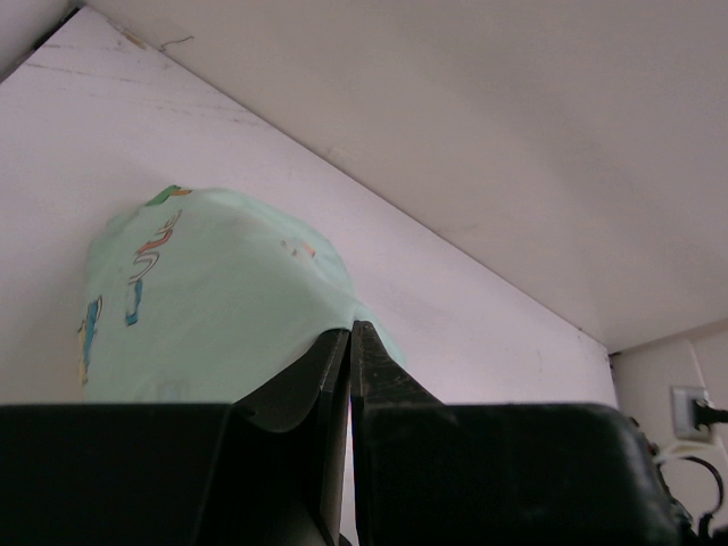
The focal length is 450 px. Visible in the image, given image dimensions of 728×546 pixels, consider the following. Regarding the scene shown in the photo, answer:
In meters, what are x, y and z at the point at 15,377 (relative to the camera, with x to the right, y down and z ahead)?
(-0.269, 0.074, 0.336)

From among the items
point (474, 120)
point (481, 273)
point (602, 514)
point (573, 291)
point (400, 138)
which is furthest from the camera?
point (573, 291)

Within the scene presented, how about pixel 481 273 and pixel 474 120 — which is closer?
pixel 474 120

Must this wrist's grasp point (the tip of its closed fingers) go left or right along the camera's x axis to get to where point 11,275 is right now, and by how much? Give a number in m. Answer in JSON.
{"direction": "left", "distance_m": 0.285}

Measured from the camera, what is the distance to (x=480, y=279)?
78.2cm

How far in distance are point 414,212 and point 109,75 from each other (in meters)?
0.449

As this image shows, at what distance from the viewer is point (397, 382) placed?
0.297ft

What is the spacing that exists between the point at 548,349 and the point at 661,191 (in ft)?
1.096

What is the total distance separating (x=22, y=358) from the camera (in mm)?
343

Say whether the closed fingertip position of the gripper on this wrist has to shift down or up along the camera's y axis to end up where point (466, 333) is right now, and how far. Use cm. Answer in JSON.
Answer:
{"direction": "down", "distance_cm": 6.8}

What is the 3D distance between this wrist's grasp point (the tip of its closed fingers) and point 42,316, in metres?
0.338

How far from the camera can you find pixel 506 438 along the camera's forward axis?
32 millimetres

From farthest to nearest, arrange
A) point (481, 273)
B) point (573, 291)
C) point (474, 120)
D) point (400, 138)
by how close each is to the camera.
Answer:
1. point (573, 291)
2. point (481, 273)
3. point (400, 138)
4. point (474, 120)

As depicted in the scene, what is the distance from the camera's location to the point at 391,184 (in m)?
0.684

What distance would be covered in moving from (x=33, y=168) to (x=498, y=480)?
1.649ft

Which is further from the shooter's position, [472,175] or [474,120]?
[472,175]

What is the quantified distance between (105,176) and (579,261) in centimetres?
71.5

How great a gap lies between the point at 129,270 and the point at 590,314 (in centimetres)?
84.9

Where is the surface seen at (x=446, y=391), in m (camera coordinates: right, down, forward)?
(0.110, 0.155, 0.615)

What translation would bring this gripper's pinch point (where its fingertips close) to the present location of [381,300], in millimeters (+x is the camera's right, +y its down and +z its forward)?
(26, 13, 459)

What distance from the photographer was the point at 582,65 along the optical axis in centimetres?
50.0

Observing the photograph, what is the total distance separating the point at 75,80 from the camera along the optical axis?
1.529ft

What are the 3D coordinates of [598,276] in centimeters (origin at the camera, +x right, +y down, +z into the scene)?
(41.9, -0.5, 80.0)

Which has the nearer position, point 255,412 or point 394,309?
point 255,412

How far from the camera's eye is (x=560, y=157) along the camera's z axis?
1.985ft

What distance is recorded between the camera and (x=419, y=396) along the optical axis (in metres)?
0.083

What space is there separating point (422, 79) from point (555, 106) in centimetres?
16.8
